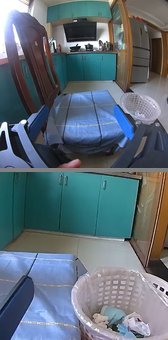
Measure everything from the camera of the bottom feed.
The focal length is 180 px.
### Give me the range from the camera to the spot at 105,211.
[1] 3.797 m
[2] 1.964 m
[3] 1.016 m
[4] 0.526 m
[2]

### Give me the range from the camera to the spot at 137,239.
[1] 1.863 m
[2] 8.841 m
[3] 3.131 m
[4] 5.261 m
[1]

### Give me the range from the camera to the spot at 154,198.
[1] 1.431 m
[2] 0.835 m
[1]

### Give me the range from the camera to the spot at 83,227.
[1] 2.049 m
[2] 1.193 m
[1]

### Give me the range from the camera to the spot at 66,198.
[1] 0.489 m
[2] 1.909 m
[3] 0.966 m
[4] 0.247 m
[2]

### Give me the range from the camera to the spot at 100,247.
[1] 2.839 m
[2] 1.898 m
[2]

